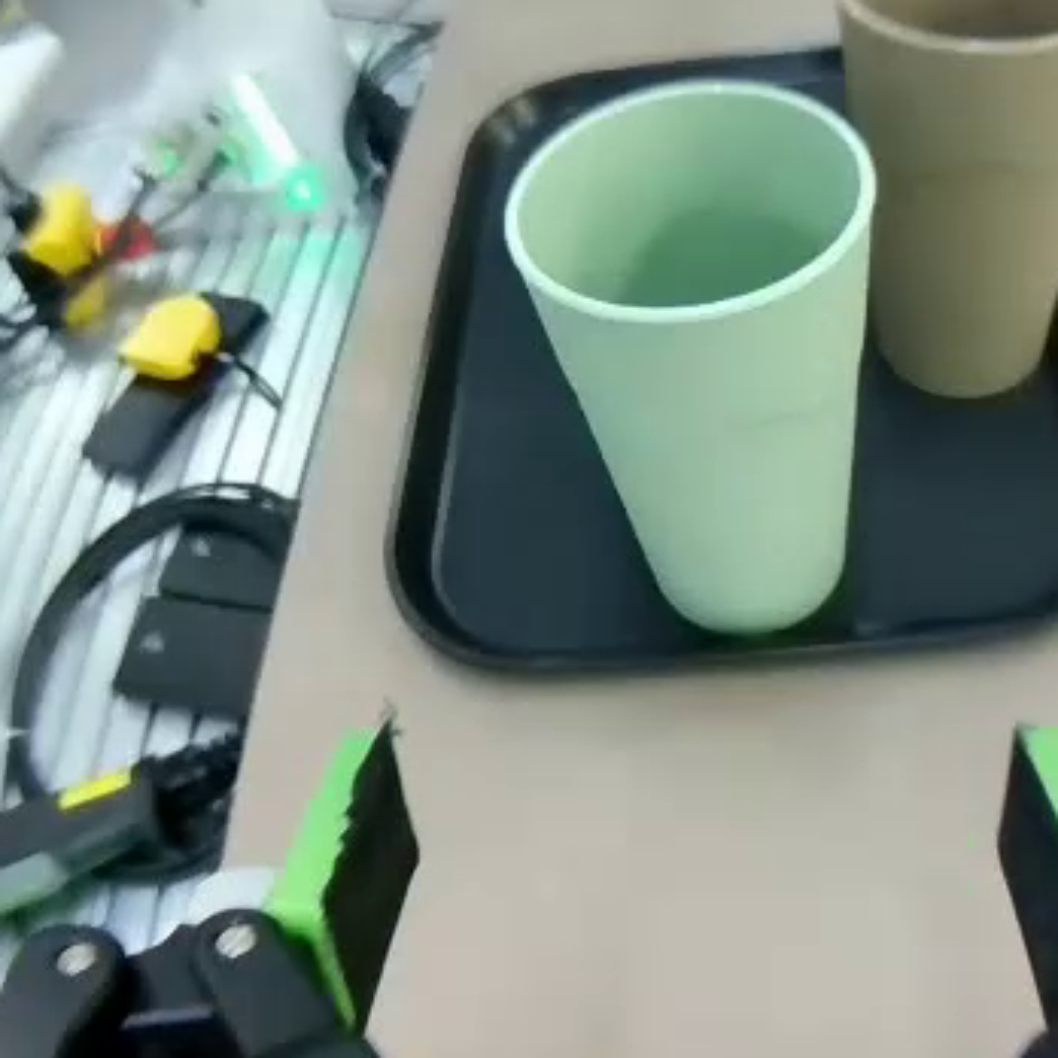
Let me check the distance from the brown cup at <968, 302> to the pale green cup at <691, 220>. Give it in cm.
About 11.0cm
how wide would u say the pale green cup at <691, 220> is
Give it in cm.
About 7.7cm
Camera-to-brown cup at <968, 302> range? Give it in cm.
About 35.8cm
